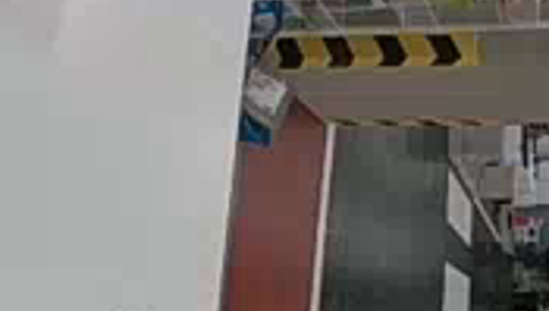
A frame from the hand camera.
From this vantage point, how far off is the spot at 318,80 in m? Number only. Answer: 2.62
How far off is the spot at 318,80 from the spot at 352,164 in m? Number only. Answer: 1.17
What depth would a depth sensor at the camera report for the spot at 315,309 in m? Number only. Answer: 3.27
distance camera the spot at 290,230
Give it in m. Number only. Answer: 2.98
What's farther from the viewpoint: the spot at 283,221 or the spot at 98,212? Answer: spot at 283,221
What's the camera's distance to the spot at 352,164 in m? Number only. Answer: 3.72
